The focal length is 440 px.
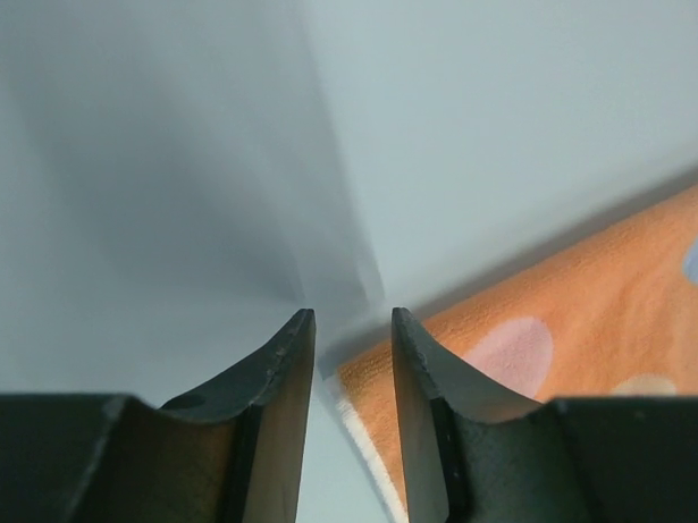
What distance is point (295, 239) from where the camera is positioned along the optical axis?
0.142 m

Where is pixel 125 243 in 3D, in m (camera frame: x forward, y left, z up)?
(0.127, 0.065, 0.005)

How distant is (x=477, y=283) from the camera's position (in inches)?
6.68

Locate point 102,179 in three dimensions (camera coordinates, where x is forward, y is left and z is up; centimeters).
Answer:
(12.2, 6.8, 2.3)

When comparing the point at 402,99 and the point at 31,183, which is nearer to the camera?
the point at 31,183

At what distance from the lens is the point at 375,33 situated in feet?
0.446

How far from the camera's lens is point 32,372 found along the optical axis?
0.128 meters

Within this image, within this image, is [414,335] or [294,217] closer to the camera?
[414,335]

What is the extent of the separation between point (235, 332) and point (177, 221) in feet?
0.130

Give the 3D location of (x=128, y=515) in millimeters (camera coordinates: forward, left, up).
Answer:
(33, 16, -19)

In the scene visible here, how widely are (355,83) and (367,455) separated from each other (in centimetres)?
13.5

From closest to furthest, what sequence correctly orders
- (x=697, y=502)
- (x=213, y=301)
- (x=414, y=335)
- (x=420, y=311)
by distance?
(x=697, y=502) → (x=414, y=335) → (x=213, y=301) → (x=420, y=311)

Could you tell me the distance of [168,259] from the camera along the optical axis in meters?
0.132

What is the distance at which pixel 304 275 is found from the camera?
0.146m

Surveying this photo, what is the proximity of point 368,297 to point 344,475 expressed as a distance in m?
0.073

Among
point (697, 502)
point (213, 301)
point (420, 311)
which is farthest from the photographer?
point (420, 311)

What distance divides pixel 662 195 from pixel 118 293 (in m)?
0.211

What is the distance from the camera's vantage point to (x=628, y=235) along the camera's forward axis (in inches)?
6.84

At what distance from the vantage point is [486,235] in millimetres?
166

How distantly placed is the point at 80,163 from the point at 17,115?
0.057ft

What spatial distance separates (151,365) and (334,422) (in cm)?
6.8

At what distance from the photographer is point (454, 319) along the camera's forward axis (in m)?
0.163

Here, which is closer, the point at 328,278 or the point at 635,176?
the point at 328,278
